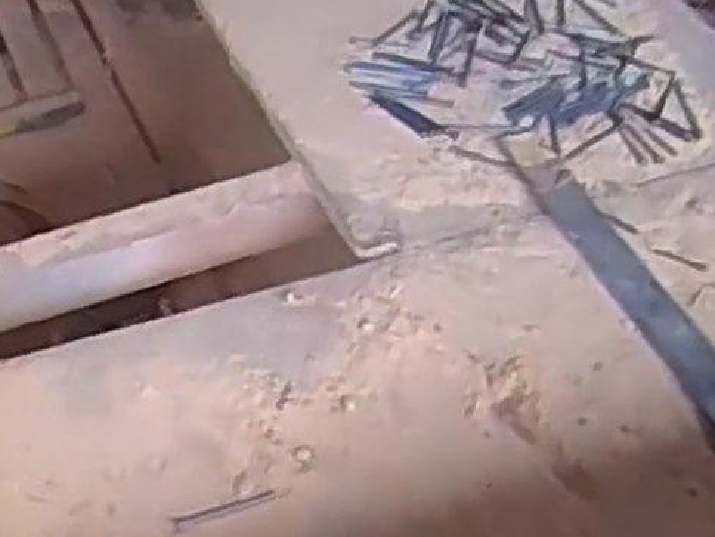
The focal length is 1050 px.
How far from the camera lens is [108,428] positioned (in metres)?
0.489

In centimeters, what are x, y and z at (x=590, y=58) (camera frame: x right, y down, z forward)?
(14.4, -13.4, 73.7)

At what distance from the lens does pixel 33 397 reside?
1.631 ft

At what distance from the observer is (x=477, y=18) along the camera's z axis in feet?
2.479

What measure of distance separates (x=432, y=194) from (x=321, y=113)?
0.312 ft

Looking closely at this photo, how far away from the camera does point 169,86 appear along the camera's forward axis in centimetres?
128.6

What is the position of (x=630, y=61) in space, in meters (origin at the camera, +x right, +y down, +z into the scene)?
(0.168, -0.132, 0.739)

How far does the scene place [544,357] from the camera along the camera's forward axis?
1.801 feet

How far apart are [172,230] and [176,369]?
0.401 feet

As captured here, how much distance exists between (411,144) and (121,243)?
0.188m

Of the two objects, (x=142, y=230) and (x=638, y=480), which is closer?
(x=638, y=480)

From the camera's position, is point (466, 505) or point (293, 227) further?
point (293, 227)

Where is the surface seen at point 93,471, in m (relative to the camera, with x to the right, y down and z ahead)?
(-0.122, 0.094, 0.471)

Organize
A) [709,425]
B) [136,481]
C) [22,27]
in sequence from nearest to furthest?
[136,481] → [709,425] → [22,27]

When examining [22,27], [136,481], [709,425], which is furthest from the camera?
[22,27]

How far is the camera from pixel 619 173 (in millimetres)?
667

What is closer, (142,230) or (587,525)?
(587,525)

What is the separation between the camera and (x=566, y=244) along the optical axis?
608mm

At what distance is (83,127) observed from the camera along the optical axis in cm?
114.0

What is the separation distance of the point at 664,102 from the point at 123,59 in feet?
2.476

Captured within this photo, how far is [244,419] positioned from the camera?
0.503 m

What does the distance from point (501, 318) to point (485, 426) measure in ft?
0.231

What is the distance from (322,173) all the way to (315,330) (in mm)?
128
